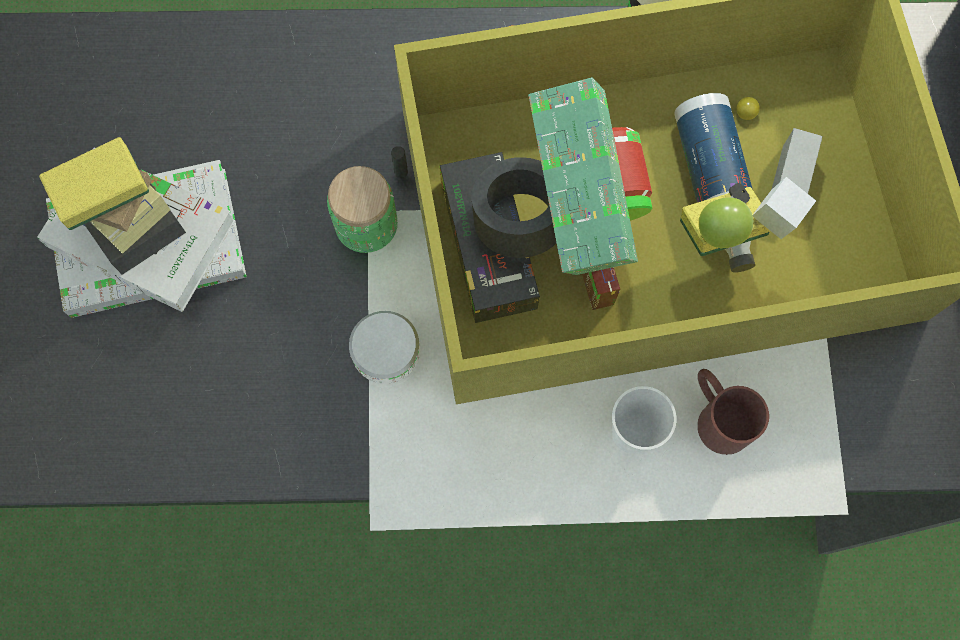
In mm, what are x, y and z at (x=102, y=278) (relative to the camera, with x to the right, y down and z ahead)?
(-464, -51, 1388)

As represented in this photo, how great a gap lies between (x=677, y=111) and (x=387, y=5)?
1.276 meters

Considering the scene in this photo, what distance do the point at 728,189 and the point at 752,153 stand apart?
0.117m

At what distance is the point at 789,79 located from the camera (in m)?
1.496

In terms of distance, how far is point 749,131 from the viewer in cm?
147.5

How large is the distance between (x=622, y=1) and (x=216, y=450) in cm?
160.7

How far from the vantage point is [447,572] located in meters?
2.198

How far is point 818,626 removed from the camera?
7.129 ft

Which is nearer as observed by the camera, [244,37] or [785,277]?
[785,277]

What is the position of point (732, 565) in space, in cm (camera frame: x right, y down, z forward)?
(49.3, 48.0, 220.4)

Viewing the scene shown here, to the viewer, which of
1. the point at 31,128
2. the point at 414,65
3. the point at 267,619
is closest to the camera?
the point at 414,65

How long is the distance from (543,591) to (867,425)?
38.32 inches

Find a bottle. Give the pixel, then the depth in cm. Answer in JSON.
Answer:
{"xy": [714, 156], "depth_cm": 139.0}

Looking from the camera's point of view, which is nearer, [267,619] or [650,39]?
[650,39]

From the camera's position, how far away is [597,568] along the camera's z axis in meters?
2.201

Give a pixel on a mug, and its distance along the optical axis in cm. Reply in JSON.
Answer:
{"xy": [730, 416], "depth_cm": 136.9}

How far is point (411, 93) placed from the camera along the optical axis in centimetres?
130.3

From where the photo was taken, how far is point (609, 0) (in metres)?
2.546

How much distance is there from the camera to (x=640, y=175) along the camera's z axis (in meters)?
1.302
